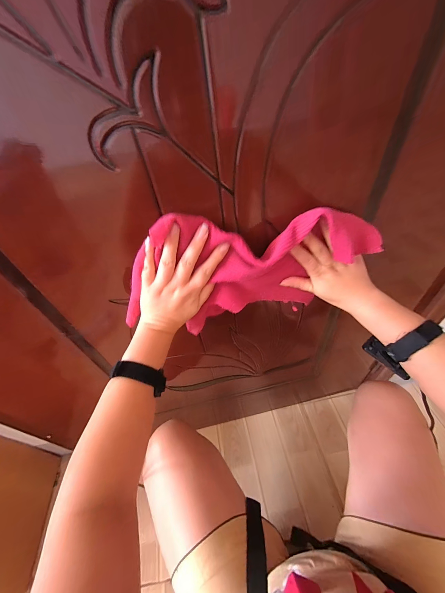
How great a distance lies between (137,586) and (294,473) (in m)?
0.65

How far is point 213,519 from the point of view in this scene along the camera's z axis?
1.310ft

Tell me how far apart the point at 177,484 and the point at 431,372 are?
1.428 feet

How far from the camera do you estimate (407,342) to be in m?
0.29

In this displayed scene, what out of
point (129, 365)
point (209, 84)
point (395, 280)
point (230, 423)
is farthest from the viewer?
point (230, 423)

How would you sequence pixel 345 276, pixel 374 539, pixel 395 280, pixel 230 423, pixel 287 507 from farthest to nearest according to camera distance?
pixel 230 423 → pixel 287 507 → pixel 395 280 → pixel 374 539 → pixel 345 276

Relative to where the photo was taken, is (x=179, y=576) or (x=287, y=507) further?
(x=287, y=507)

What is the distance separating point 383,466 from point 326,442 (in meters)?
0.40

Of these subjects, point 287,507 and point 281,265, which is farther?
point 287,507

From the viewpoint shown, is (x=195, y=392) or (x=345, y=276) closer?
(x=345, y=276)

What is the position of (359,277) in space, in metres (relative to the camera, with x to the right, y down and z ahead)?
(0.201, -0.028, 0.342)

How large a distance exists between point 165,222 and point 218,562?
0.50 metres

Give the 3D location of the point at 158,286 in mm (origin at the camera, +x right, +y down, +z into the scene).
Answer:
(-84, -13, 303)

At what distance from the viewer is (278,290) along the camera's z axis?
0.38 meters

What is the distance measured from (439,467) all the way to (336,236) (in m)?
0.42

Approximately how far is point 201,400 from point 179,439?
14.73 inches

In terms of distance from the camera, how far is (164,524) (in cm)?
40.2

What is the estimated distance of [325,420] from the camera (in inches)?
30.83

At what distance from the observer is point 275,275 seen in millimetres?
364

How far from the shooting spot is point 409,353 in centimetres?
29.5

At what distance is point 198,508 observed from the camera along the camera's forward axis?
40.3cm

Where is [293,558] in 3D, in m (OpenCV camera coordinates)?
(0.109, 0.406, 0.361)

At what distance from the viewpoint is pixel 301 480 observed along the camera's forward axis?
680 mm
